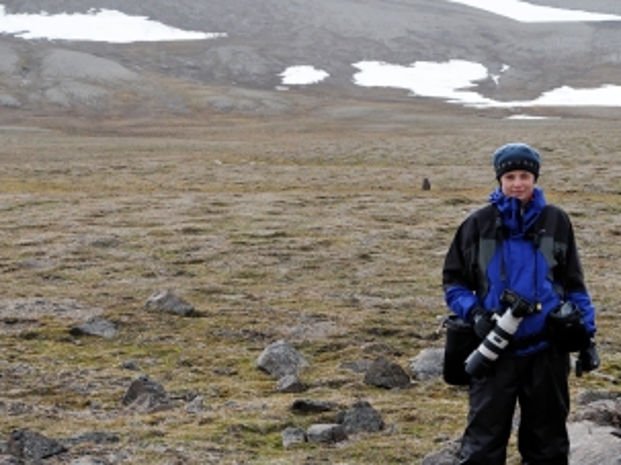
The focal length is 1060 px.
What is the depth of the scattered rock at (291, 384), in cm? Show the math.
Endpoints: (275, 386), (307, 386)
Real size ≈ 39.9 cm
Size in pixels = 307 − 275 = 32 px
Distance = focal length × real size ÷ size in pixels = 1060 × 39.9 ÷ 32 = 1321.7 cm
